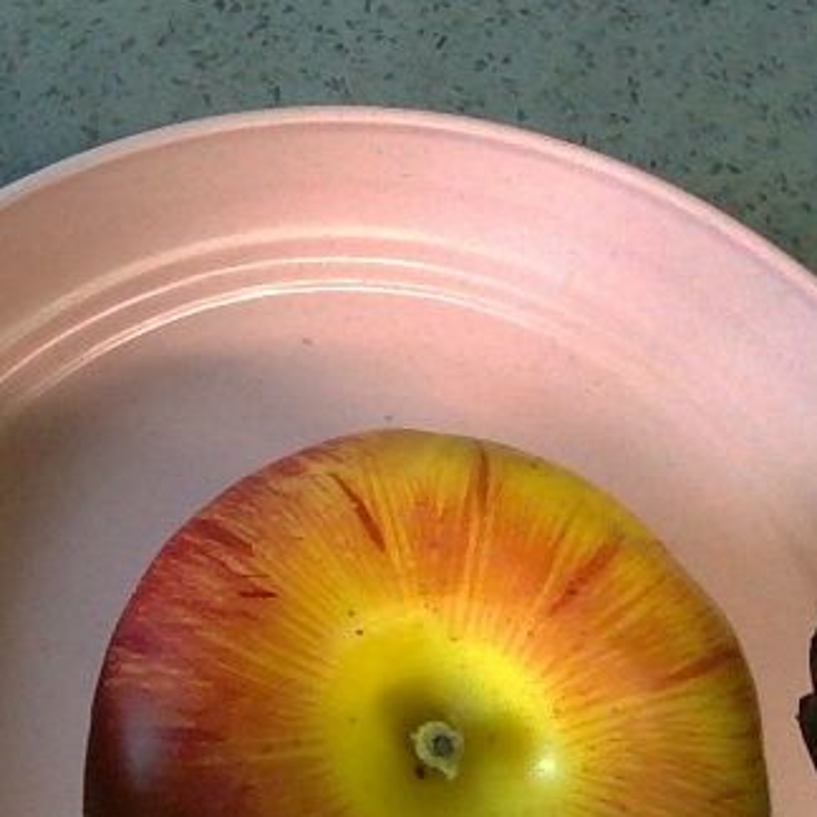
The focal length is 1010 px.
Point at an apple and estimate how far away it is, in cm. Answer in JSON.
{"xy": [424, 742], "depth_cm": 8.9}
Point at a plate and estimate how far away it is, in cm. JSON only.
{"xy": [195, 301], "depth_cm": 16.8}
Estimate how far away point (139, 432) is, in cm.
16.4
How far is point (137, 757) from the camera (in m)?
0.090
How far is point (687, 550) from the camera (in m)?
0.161
